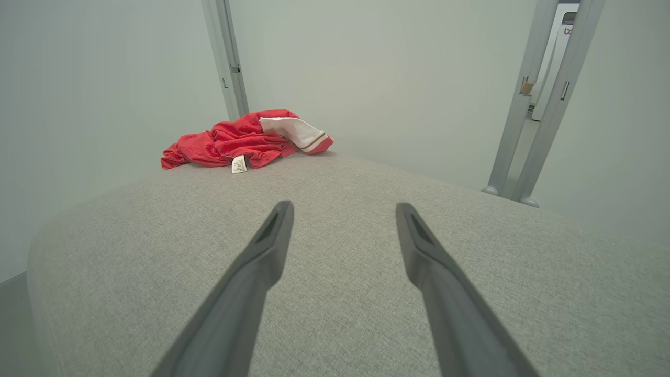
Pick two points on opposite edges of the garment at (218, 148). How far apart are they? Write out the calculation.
Actual span ≈ 32.2 cm
Edges: (161, 163), (311, 126)
Span in the image = √((311 − 161)² + (163 − 126)²) = 154 px
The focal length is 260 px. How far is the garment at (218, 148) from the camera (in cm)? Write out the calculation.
Distance from the camera = focal length × actual span ÷ span in the image = 260 × 32.2 ÷ 154 = 54.4 cm
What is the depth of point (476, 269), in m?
0.25
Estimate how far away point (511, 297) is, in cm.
22.2
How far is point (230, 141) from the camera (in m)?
0.48
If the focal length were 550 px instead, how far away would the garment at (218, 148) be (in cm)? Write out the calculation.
Distance from the camera = focal length × actual span ÷ span in the image = 550 × 32.2 ÷ 154 = 115.0 cm
